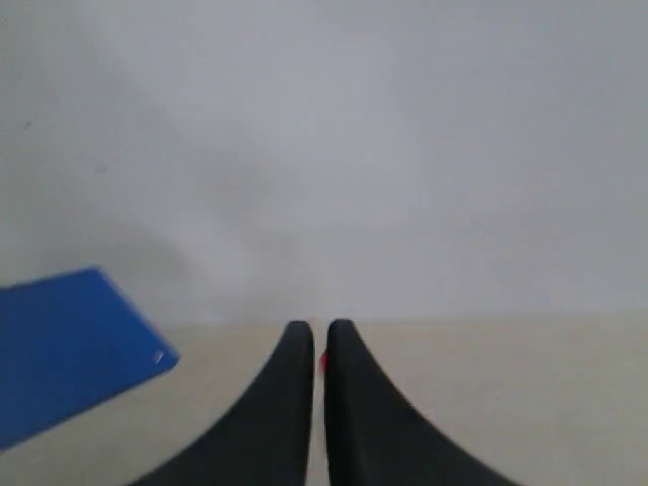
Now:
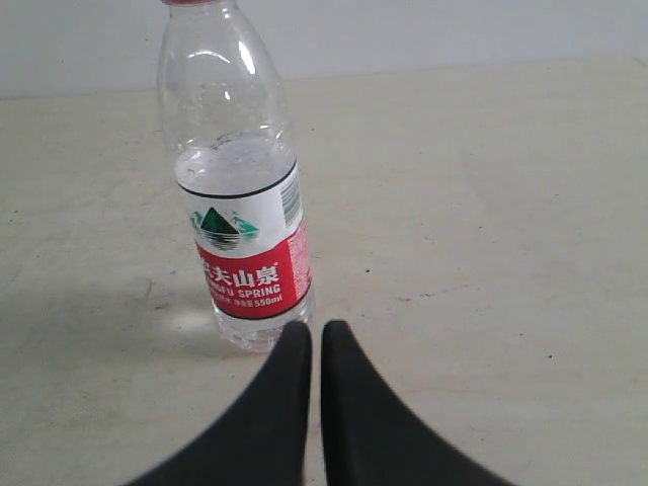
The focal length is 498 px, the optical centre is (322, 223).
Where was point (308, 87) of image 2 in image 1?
[424, 329]
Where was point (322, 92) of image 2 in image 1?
[436, 335]
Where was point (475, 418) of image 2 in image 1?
out of view
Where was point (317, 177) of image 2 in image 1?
hidden
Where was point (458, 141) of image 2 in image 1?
[557, 402]
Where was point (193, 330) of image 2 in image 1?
out of view
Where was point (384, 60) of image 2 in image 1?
[489, 308]
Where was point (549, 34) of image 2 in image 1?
[642, 293]
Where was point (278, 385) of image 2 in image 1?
on the gripper
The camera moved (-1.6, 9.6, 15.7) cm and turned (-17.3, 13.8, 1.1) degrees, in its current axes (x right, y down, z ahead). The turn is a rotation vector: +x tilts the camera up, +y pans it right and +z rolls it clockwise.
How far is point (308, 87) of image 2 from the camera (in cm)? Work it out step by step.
Same point in image 1: (424, 329)
Lens distortion: small
With the camera's turn undone = (424, 329) rotated by (17.3, -13.8, -1.1) degrees = (302, 175)
Disparity in y = 175 - 87 = 88 px
Pixels from centre = 175 - 223 = -48 px
Depth = (focal length * move down - pixels from centre * move ahead) / disparity = (498 * 9.6 - (-48) * 15.7) / 88 = (4780.8 - (-753.6)) / 88 = 5534.4 / 88 = 62.9 cm
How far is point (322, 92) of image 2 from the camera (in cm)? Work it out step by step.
Same point in image 1: (436, 335)
Lens distortion: small
With the camera's turn undone = (436, 335) rotated by (17.3, -13.8, -1.1) degrees = (313, 180)
Disparity in y = 180 - 92 = 88 px
Pixels from centre = 180 - 223 = -43 px
Depth = (focal length * move down - pixels from centre * move ahead) / disparity = (498 * 9.6 - (-43) * 15.7) / 88 = (4780.8 - (-675.1)) / 88 = 5455.9 / 88 = 62.0 cm
